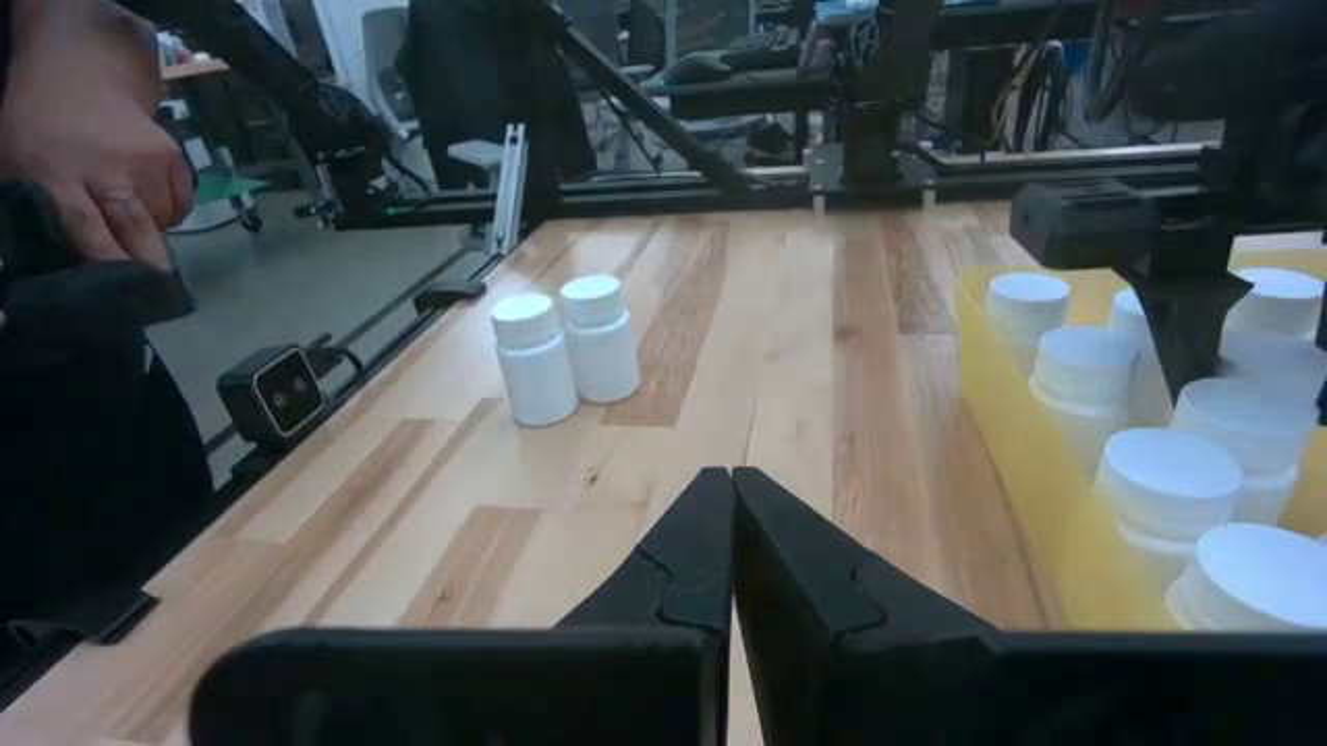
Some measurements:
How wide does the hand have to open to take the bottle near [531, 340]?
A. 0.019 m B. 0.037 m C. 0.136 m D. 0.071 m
B. 0.037 m
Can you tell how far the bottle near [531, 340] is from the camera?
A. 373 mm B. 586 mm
A. 373 mm
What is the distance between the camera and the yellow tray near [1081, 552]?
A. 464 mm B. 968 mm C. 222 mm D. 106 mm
C. 222 mm
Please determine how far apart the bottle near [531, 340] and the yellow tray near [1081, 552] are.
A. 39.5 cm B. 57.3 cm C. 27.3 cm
C. 27.3 cm
